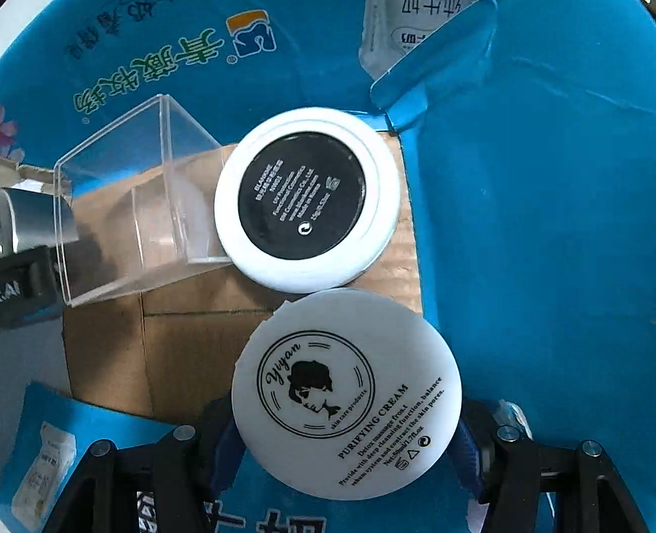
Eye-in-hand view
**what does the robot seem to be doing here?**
it seems to be picking up or placing a round white container in the blue packaging.

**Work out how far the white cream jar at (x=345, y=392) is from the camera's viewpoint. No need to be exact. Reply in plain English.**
In this image, the depth of the white cream jar at (x=345, y=392) is roughly 76 millimeters.

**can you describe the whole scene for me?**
two round white containers and a clear plastic box sit over brown cardboard, surrounded by crinkled blue packaging with printed lettering. one white container has a black label, and the other has a line drawing of a head in a circle. black gripper fingers reach in from the bottom, and part of a silver and black object shows at the left edge.

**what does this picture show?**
a close view from above of two round white containers and a clear plastic box in opened blue packaging, with a black gripper at the bottom.

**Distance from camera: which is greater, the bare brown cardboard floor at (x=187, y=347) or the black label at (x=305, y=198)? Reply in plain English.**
Between the bare brown cardboard floor at (x=187, y=347) and the black label at (x=305, y=198), the object deeper in the scene is the bare brown cardboard floor.

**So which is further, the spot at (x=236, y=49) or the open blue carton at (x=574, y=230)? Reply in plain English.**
When the spot at (x=236, y=49) and the open blue carton at (x=574, y=230) are compared by camera distance, the farther is the spot at (x=236, y=49).

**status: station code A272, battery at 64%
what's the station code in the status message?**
the station code is A272.

